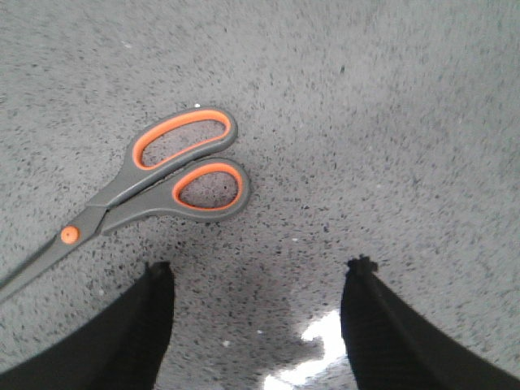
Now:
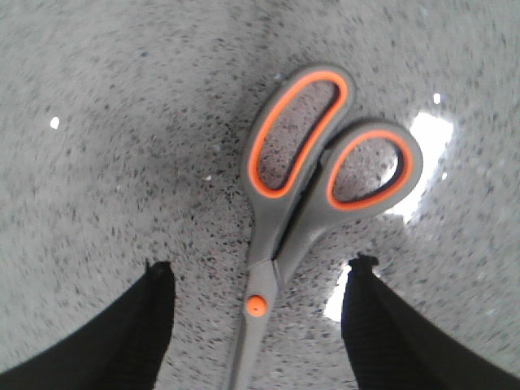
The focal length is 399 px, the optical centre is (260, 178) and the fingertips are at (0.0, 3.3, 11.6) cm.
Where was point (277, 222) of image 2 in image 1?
[129, 185]
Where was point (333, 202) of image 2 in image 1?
[175, 195]
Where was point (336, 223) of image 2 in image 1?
[167, 209]
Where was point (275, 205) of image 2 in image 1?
[136, 173]
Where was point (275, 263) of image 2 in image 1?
[106, 215]
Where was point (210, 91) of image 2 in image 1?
[151, 88]
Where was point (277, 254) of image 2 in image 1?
[111, 209]
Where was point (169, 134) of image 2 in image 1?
[106, 95]
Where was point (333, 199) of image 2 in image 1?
[177, 194]
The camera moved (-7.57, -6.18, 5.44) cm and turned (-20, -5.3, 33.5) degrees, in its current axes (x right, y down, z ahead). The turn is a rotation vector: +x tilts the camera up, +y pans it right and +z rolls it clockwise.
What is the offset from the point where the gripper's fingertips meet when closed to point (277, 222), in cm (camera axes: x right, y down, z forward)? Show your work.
In image 1: (129, 185)
Lens distortion: small
Corrected for the turn = (129, 185) rotated by (20, 5.3, -33.5) degrees = (150, 113)
Disparity in x = 150 − 277 = -127 px
Pixels from centre = 150 − 260 = -110 px
Depth = (focal length × move right − pixels from centre × move ahead) ÷ disparity = (399 × (-7.57) − (-110) × 5.44) ÷ (-127) = (-3020.43 − (-598.4)) ÷ (-127) = -2422.03 ÷ (-127) = 19.1 cm
Right of the camera = (x − centre x) × depth ÷ focal length = (277 − 260) × 19.1 ÷ 399 = 0.8 cm
Down from the camera = (y − centre y) × depth ÷ focal length = (222 − 178) × 19.1 ÷ 399 = 2.1 cm
From the fingertips = (right, down, depth) − fingertips = (0.8, 2.1, 19.1) − (0.0, 3.3, 11.6) = (0.8, -1.2, 7.5) cm
If I closed now, would that point be between the fingertips? no
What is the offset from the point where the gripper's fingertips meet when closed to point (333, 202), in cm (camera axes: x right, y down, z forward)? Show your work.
In image 1: (175, 195)
Lens distortion: small
Corrected for the turn = (175, 195) rotated by (20, 5.3, -33.5) degrees = (193, 96)
Disparity in x = 193 − 333 = -140 px
Pixels from centre = 193 − 260 = -67 px
Depth = (focal length × move right − pixels from centre × move ahead) ÷ disparity = (399 × (-7.57) − (-67) × 5.44) ÷ (-140) = (-3020.43 − (-364.48)) ÷ (-140) = -2655.95 ÷ (-140) = 19.0 cm
Right of the camera = (x − centre x) × depth ÷ focal length = (333 − 260) × 19.0 ÷ 399 = 3.5 cm
Down from the camera = (y − centre y) × depth ÷ focal length = (202 − 178) × 19.0 ÷ 399 = 1.1 cm
From the fingertips = (right, down, depth) − fingertips = (3.5, 1.1, 19.0) − (0.0, 3.3, 11.6) = (3.5, -2.2, 7.4) cm
If I closed now, would that point be between the fingertips? no
